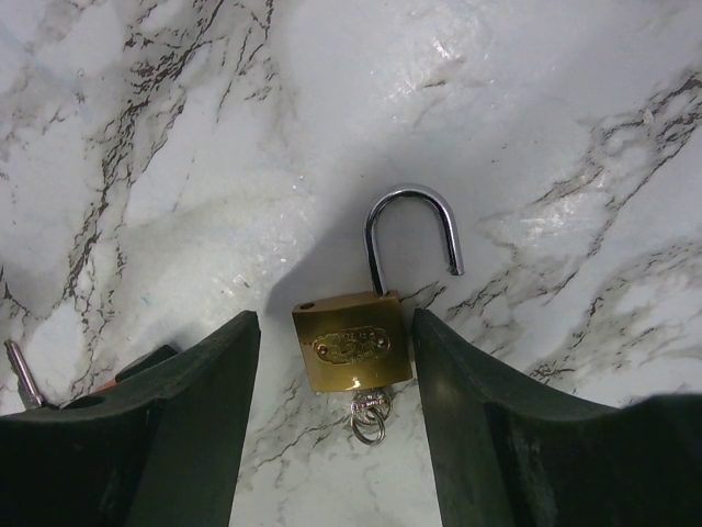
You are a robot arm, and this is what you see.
Q: What's the z-distance of pixel (326, 287) from the camera in inches?
A: About 6.1 inches
Q: How far do you reckon pixel (557, 253) is from pixel (439, 376) in inches?
A: About 2.5 inches
Q: So is pixel (636, 159) further from the camera than 2 inches, would you say? Reply YES or NO.
A: YES
Q: Range to pixel (439, 376) in inches?
A: About 4.2 inches
Q: Depth to pixel (659, 135), please. In inches, please.
A: About 5.0 inches
